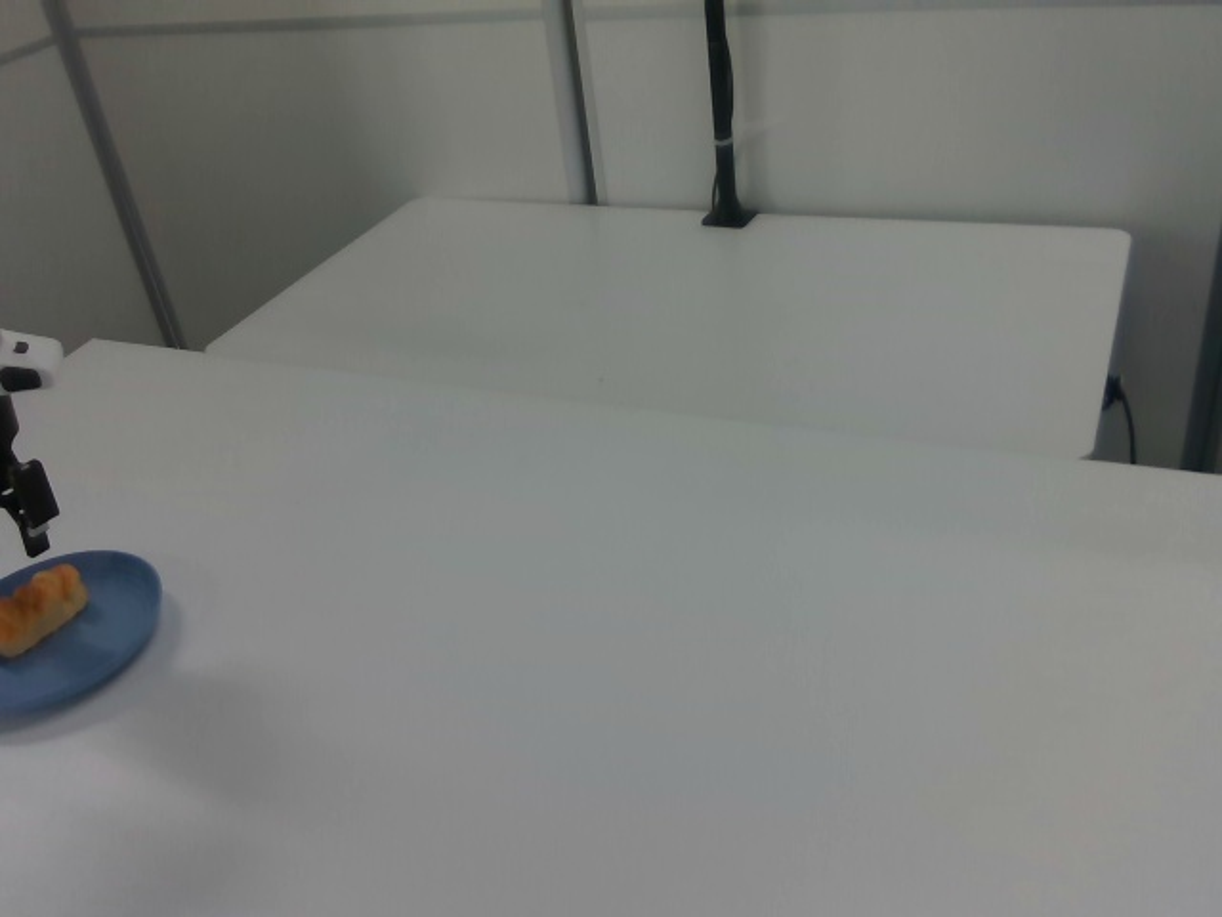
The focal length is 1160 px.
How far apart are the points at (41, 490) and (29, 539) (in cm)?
6.2
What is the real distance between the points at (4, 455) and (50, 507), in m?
0.06
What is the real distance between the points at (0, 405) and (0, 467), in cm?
5.7
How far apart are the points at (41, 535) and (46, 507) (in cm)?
3.4
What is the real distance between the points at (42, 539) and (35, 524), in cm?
3.8
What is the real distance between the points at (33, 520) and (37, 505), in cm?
2.9
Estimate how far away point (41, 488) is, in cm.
106.9
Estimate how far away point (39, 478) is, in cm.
106.5
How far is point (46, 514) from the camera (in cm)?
108.0
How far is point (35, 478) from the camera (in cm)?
106.2
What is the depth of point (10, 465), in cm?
106.4
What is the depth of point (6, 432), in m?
1.06
